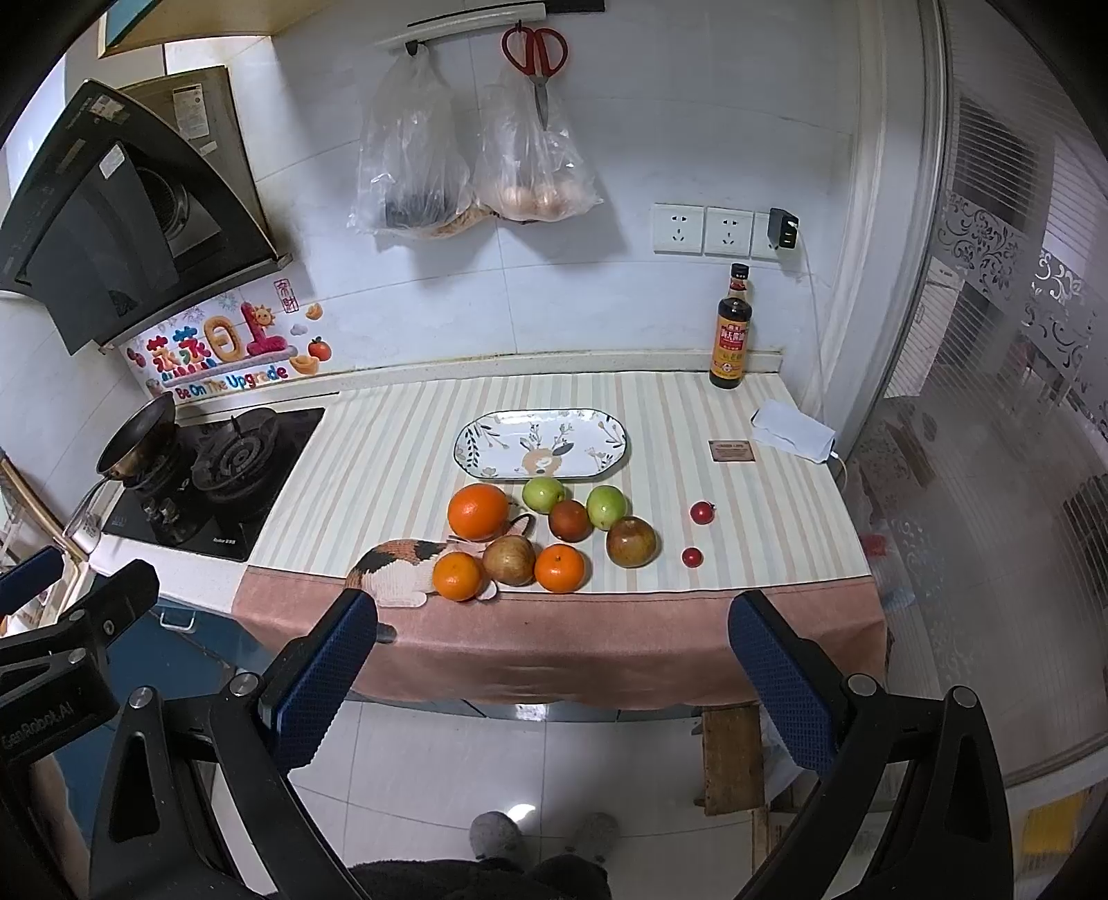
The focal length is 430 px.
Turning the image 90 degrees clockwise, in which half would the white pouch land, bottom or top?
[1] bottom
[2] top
[1] bottom
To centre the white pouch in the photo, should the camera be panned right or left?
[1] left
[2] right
[2] right
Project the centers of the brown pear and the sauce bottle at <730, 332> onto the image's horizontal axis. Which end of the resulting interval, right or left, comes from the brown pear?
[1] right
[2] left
[2] left
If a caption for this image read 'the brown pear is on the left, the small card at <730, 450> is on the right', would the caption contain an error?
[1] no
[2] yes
[1] no
